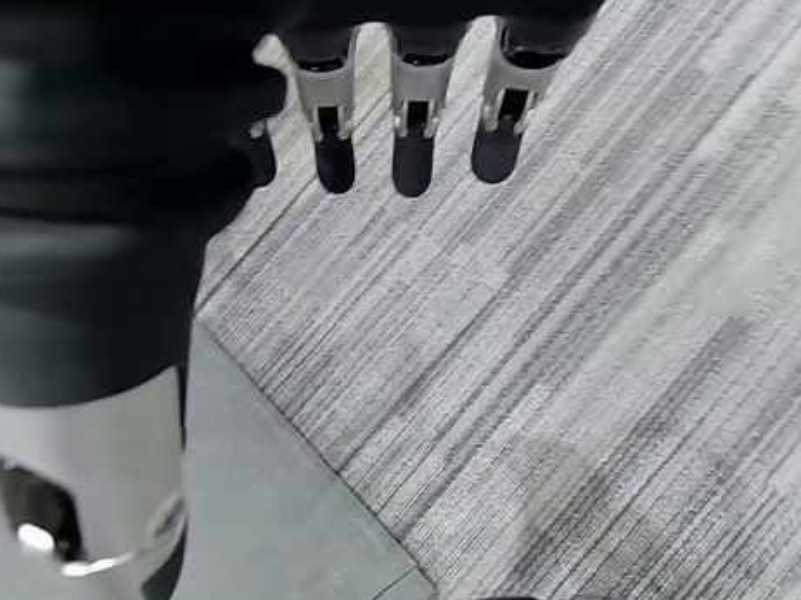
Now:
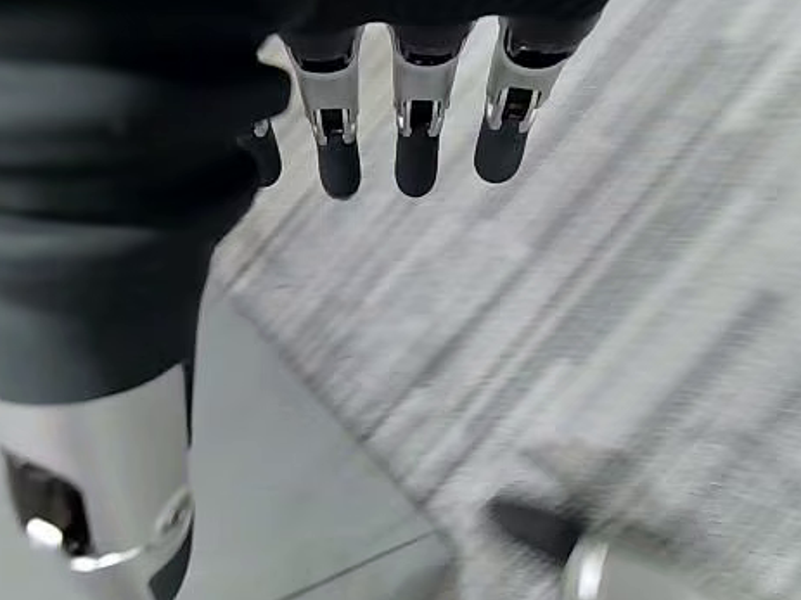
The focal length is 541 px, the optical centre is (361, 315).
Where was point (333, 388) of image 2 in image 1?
[306, 417]
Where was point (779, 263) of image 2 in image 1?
[749, 293]
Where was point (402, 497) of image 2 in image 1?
[379, 531]
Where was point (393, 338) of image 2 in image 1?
[370, 360]
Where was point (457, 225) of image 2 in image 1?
[434, 246]
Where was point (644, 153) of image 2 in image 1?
[619, 178]
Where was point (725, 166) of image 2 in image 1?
[698, 195]
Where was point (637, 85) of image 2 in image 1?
[612, 110]
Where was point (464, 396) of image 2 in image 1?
[443, 421]
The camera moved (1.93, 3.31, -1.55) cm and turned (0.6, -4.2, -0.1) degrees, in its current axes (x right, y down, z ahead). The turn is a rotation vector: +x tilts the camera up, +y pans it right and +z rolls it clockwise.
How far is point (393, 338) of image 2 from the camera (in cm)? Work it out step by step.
In image 1: (370, 360)
Lens distortion: small
Without the rotation = (370, 360) rotated by (-0.6, 4.2, 0.1) degrees = (410, 366)
Parallax in y = 366 - 338 = 28 px
Pixels from centre = 366 - 315 = 51 px
Depth = (focal length * move down - pixels from centre * move ahead) / parallax = (541 * 3.31 - 51 * (-1.55)) / 28 = (1790.71 - (-79.05)) / 28 = 1869.76 / 28 = 66.8 cm
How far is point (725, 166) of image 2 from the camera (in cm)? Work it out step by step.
In image 1: (698, 195)
Lens distortion: small
Without the rotation = (698, 195) rotated by (-0.6, 4.2, 0.1) degrees = (755, 196)
Parallax in x = 755 - 725 = 30 px
Pixels from centre = 755 - 361 = 394 px
Depth = (focal length * move right - pixels from centre * move ahead) / parallax = (541 * 1.93 - 394 * (-1.55)) / 30 = (1044.13 - (-610.7)) / 30 = 1654.83 / 30 = 55.2 cm
